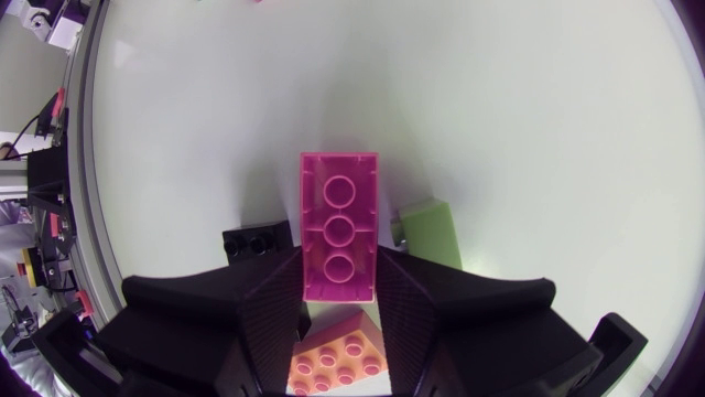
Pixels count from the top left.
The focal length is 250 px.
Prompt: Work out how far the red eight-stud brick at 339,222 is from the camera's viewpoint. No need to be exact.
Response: about 4 inches

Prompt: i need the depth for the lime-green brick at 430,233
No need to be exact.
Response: about 4 inches

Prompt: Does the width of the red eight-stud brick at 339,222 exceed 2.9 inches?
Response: no

